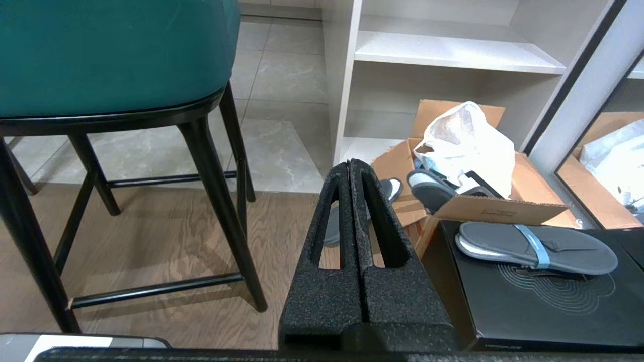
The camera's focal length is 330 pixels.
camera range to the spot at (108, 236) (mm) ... 903
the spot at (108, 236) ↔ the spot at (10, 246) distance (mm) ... 239
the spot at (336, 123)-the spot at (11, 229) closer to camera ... spot at (11, 229)
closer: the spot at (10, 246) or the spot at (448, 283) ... spot at (448, 283)
